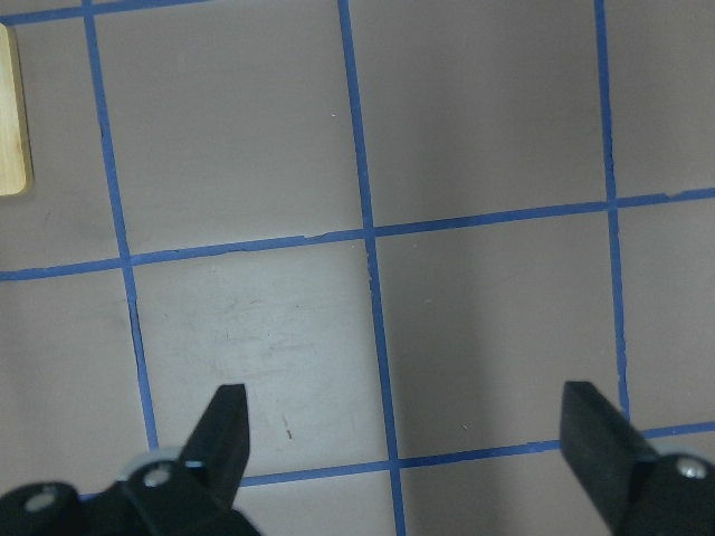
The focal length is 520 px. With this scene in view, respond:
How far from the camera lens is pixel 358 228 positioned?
50.1cm

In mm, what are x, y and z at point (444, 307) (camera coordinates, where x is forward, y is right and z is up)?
(507, 80, -40)

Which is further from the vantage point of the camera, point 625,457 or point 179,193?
point 179,193

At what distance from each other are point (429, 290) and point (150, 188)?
0.29 metres

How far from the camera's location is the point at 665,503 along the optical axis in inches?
3.60

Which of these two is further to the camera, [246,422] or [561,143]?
[561,143]

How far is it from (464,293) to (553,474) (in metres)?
0.20

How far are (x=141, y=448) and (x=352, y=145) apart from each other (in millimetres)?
360

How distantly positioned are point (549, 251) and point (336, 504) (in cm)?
32.5

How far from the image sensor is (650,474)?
0.329 feet

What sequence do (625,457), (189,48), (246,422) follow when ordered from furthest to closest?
(189,48) > (246,422) > (625,457)

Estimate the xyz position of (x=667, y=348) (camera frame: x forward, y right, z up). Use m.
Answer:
(0.514, 0.304, -0.082)

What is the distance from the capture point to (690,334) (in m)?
0.52

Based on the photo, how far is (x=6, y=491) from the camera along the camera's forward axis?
498 mm

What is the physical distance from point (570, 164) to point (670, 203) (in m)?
0.11

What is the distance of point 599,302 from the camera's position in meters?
0.51

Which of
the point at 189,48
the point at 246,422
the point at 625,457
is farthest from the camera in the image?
the point at 189,48

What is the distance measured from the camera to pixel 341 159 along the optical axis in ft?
1.64

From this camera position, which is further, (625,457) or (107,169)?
(107,169)

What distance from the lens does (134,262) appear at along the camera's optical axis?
1.634ft

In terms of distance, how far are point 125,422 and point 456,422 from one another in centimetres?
32.4

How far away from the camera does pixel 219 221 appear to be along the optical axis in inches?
19.61

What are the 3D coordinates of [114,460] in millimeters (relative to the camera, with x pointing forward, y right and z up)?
(505, -243, -190)
